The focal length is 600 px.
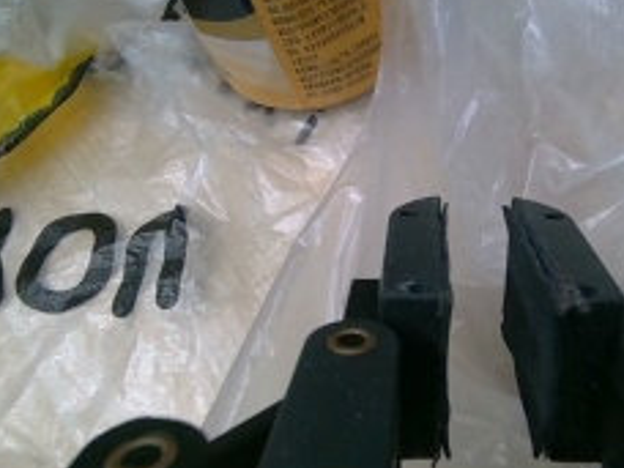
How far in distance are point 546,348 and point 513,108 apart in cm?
7.4

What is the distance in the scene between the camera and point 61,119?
18.3 centimetres

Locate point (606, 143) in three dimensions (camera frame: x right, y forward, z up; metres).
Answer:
(0.062, 0.116, 0.019)

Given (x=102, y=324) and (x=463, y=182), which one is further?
(x=102, y=324)

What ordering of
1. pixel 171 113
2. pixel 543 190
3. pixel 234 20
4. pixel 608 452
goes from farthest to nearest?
pixel 171 113 > pixel 234 20 > pixel 543 190 > pixel 608 452

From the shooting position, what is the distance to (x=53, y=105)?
0.586 feet

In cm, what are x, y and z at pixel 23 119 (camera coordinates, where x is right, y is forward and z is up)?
(-7.6, 17.3, 3.1)

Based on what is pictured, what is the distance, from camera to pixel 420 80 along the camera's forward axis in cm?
14.8

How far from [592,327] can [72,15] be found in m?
0.161

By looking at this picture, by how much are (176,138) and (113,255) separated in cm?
3.5

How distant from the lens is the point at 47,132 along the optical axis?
18.2 cm

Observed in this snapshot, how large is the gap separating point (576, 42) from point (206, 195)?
0.325 ft

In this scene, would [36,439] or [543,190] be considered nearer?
[543,190]

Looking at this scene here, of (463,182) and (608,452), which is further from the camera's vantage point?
(463,182)

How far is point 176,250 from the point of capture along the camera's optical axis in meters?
0.152

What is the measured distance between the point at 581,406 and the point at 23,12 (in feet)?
0.550

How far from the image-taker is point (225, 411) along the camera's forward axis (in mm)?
130

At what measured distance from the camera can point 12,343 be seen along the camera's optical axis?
0.156 meters

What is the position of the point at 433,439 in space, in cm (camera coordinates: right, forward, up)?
(1.5, 7.3, -2.5)

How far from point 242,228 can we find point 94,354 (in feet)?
0.142

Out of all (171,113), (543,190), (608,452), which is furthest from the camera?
(171,113)

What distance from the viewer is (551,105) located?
0.412 feet

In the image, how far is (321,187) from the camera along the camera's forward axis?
147mm
